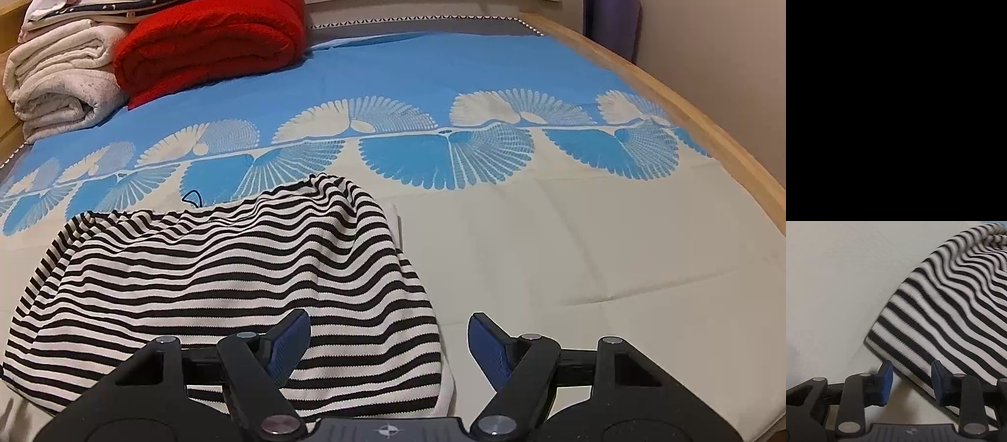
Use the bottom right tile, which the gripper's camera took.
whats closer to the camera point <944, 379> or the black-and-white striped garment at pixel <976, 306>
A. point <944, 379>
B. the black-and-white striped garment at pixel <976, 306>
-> A
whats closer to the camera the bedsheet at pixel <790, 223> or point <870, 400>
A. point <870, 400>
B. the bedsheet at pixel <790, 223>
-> A
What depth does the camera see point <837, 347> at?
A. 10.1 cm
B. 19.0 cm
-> B
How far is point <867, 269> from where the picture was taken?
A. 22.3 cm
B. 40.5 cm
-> A
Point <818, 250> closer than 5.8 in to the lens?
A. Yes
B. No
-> B
